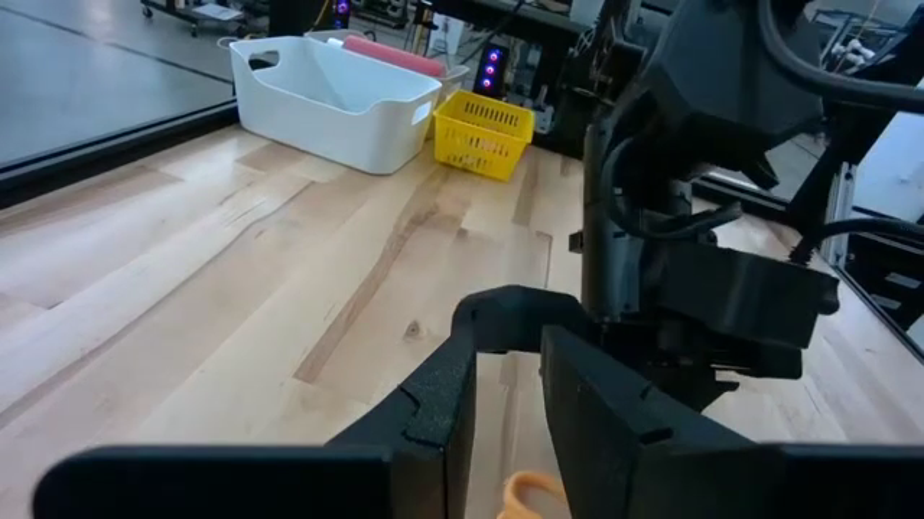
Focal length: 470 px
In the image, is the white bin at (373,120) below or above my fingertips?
above

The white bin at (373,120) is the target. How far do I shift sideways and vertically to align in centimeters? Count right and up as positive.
[-10.0, 3.3]

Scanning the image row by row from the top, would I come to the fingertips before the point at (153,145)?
no

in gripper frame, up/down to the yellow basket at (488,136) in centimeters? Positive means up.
1.2

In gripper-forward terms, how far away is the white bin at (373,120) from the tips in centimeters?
36.7

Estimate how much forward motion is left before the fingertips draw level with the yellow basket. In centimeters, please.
43.8

